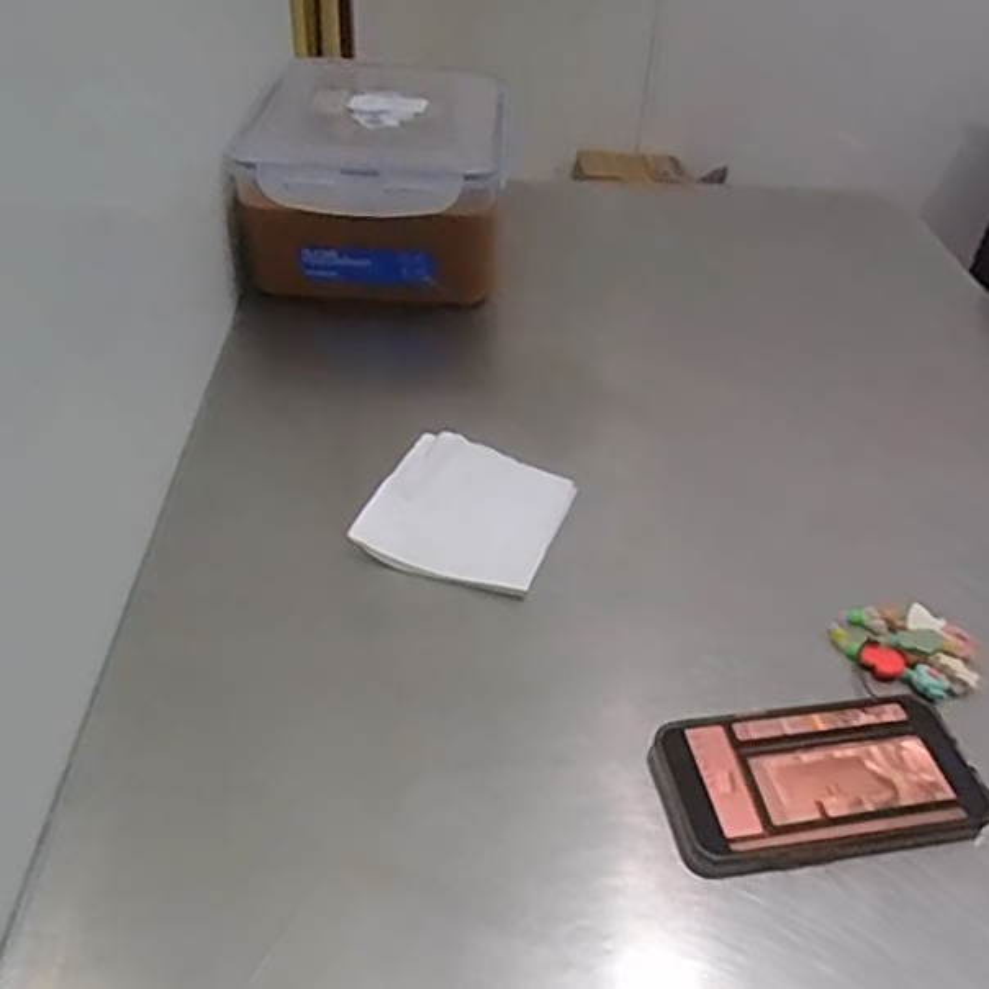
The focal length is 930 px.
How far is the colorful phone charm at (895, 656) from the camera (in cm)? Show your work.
Opposite edges: (847, 611), (976, 690)
Actual span: about 8.3 cm
Apparent span = sqrt((976 - 847)^2 + (690 - 611)^2) = 151 px
Distance = focal length * actual span / apparent span = 930 * 8.3 / 151 = 51.1 cm
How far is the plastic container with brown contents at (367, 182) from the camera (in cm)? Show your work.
Opposite edges: (227, 181), (505, 181)
Actual span: about 24.9 cm
Apparent span = 505 - 227 = 278 px
Distance = focal length * actual span / apparent span = 930 * 24.9 / 278 = 83.3 cm
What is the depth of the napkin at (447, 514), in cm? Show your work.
Opposite edges: (378, 486), (547, 554)
Actual span: about 11.4 cm
Apparent span = sqrt((547 - 378)^2 + (554 - 486)^2) = 182 px
Distance = focal length * actual span / apparent span = 930 * 11.4 / 182 = 58.3 cm
